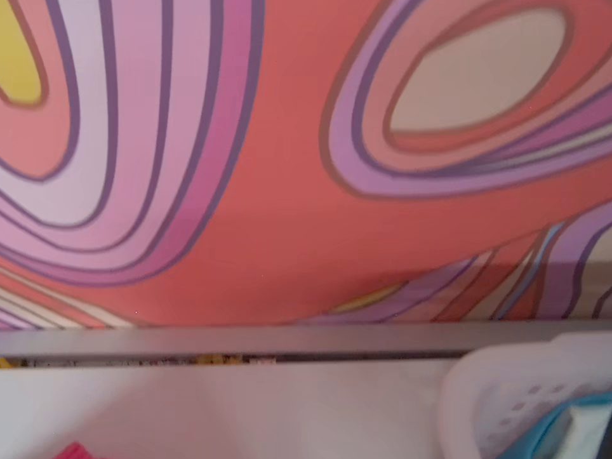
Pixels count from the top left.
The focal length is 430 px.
Input: What's the depth to the surface at 328,63? In mm, please. Just the number.
Output: 194
Input: What's the depth to the surface at 62,244? In mm, please. Just the number.
Output: 235
Input: What's the depth to the surface at 456,75? In mm, please. Just the number.
Output: 212
Input: What's the depth to the surface at 143,99? In mm, please. Just the number.
Output: 184
Input: What's the depth to the surface at 503,66? In mm, please. Just the number.
Output: 214
Input: What's the depth to the surface at 61,387? In mm, please. Just the number.
Output: 255
